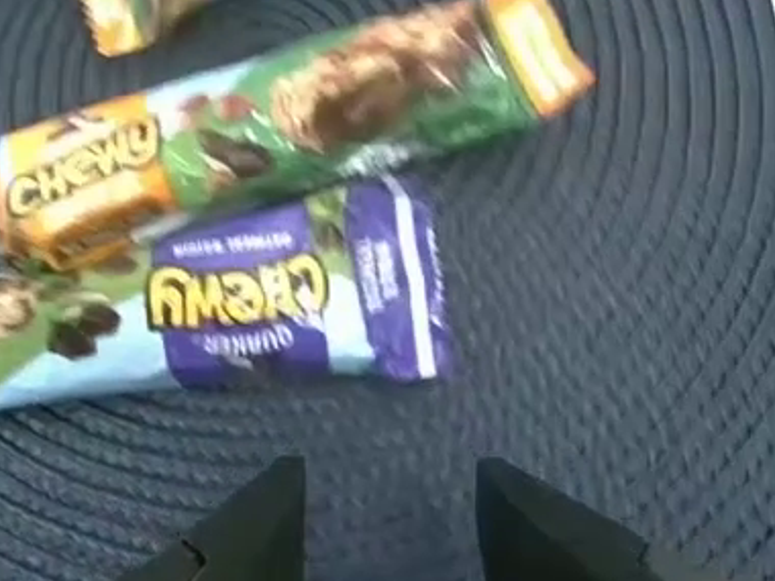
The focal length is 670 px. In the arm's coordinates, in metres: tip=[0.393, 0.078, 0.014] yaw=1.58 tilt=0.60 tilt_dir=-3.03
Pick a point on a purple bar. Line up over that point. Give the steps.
Purple bar: at (115, 314)
Spot straight below the gripper: (387, 491)
Error right in the image ≈ -0.052 m
Error up in the image ≈ 0.032 m
Image right, in the arm's axes = (cos(yaw), sin(yaw)) = (cos(1.58), sin(1.58)) = (-0.009, 1.000)
Image up, in the arm's axes = (-sin(yaw), cos(yaw)) = (-1.000, -0.009)
Move = error right × image right + error up × image up = -0.052 × (-0.009, 1.000) + 0.032 × (-1.000, -0.009) = (-0.032, -0.052) m
Target = tip + move = (0.393, 0.078) + (-0.032, -0.052) = (0.361, 0.026) m
Distance to move = √((-0.032)² + (-0.052)²) = 0.061 m
Lined up before moving (within 0.02 m)? 0.061 ≥ 0.02, so no
